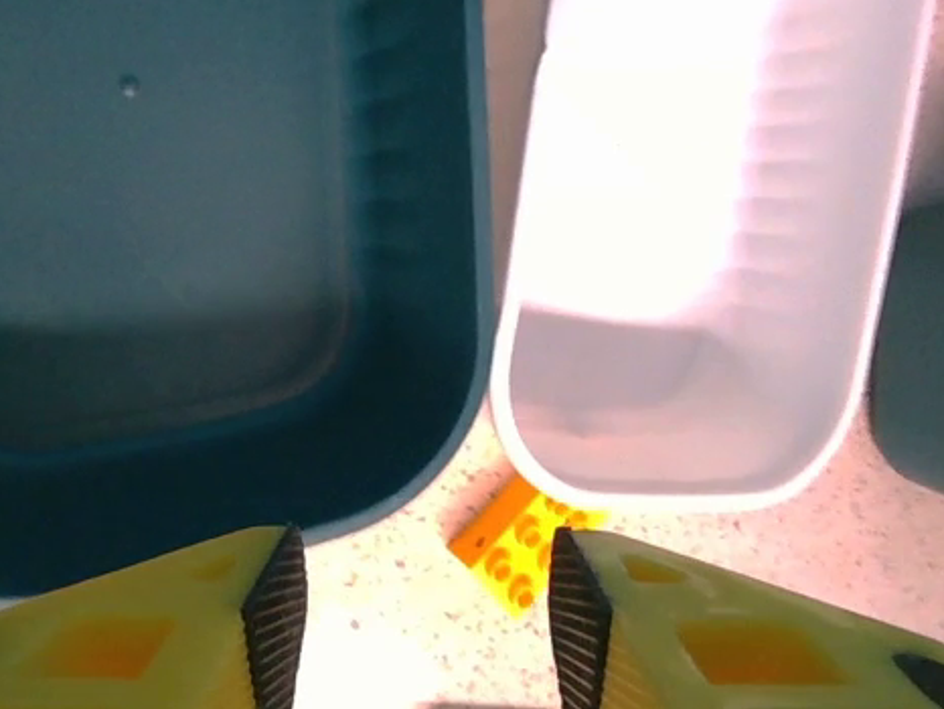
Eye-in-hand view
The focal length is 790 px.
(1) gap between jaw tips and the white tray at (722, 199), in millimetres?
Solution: Distance is 280 mm.
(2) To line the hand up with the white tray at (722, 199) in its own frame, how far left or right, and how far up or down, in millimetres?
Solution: The gripper should go 123 mm to the right and 49 mm down.
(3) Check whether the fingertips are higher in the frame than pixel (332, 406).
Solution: No.
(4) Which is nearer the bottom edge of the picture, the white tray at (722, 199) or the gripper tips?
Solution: The gripper tips are closer to the bottom edge than the white tray at (722, 199).
